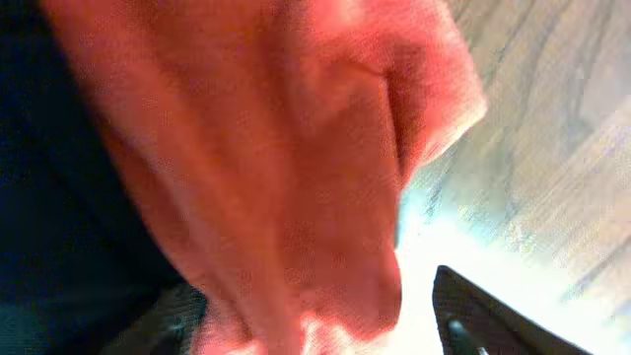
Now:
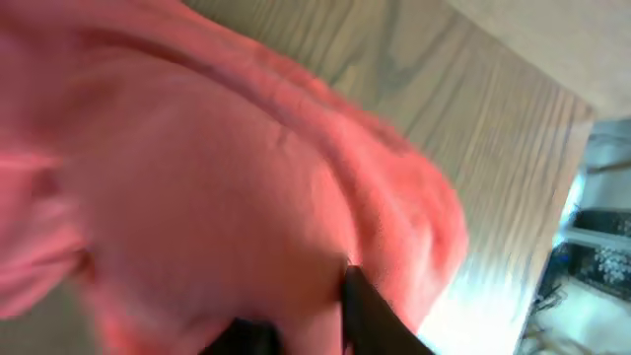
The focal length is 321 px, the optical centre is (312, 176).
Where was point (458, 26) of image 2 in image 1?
out of view
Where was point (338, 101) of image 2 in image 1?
out of view
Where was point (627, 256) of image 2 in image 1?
out of view
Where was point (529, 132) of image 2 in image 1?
out of view
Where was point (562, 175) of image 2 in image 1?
out of view
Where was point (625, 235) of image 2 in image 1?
out of view
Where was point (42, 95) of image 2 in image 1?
out of view
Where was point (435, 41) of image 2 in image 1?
out of view
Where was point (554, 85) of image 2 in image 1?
out of view
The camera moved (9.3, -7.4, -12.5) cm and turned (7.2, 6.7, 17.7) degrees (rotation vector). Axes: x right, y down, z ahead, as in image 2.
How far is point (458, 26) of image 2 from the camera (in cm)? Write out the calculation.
Same point in image 1: out of view, so can't triangulate
Depth by eye ≈ 28.1 cm
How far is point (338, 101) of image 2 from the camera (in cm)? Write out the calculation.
Same point in image 1: out of view, so can't triangulate
Depth by eye ≈ 24.4 cm
